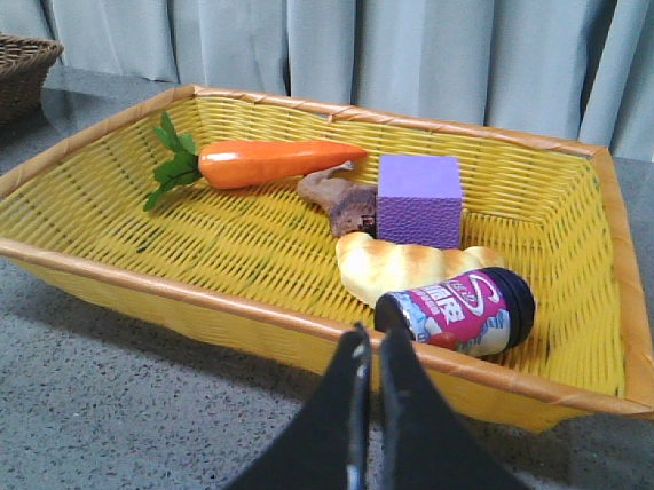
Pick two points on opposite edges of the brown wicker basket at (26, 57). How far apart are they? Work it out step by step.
Real size ≈ 8.3 cm
Opposite edges: (31, 38), (31, 110)
Size in pixels = 110 - 38 = 72 px
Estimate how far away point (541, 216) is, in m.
0.47
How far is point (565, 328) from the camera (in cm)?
33.3
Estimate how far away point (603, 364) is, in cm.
26.4
